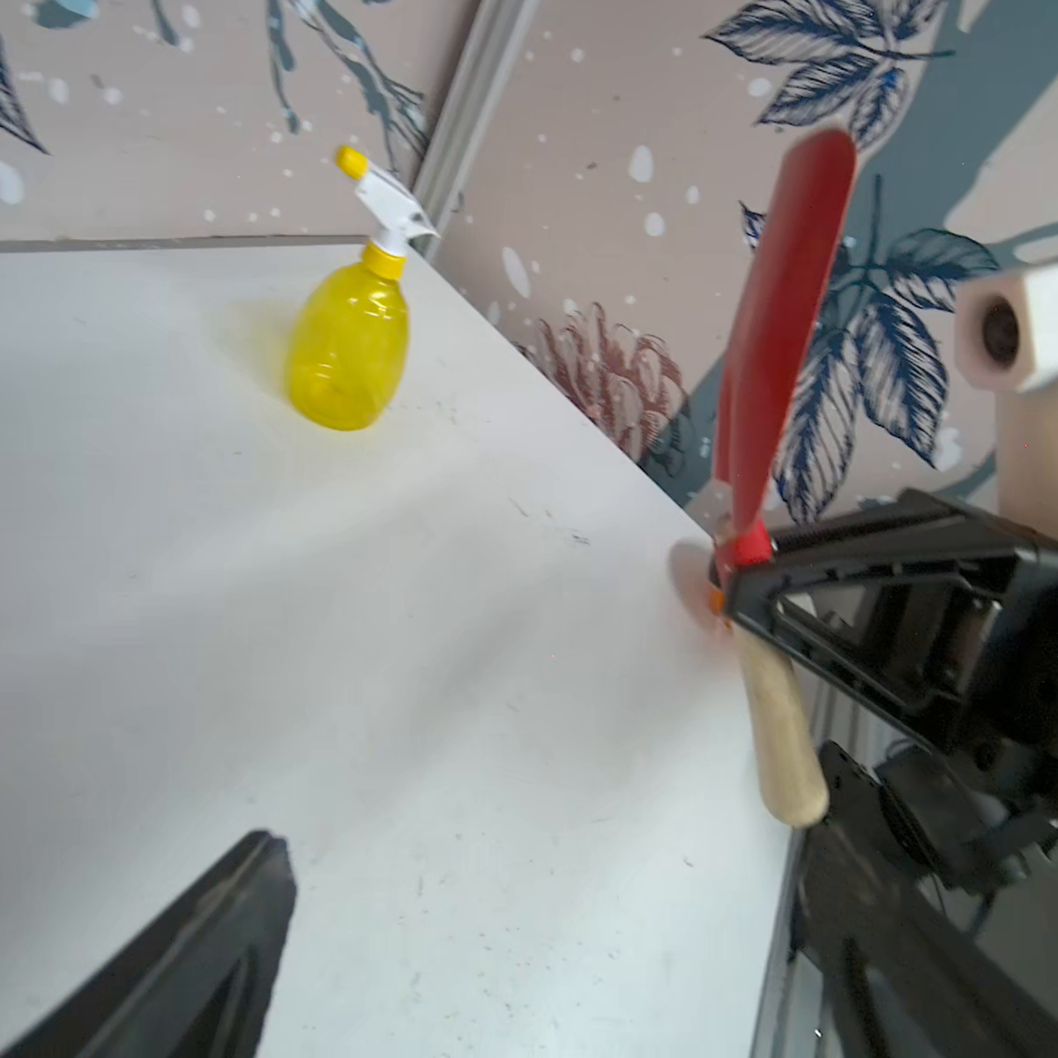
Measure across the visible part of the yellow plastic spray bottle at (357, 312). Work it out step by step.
Physical size ≈ 18.4 cm
Endpoints: (329, 426), (391, 175)
Size in the image = sqrt((391 - 329)^2 + (426 - 175)^2) = 259 px
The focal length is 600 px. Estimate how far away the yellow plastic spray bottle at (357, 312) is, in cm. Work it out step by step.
Depth = focal length * physical size / size in the image = 600 * 18.4 / 259 = 42.6 cm
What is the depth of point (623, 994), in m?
0.331
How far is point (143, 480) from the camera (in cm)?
37.6
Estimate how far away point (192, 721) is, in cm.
30.6
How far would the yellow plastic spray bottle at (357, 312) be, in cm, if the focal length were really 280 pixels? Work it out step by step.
Depth = focal length * physical size / size in the image = 280 * 18.4 / 259 = 19.9 cm
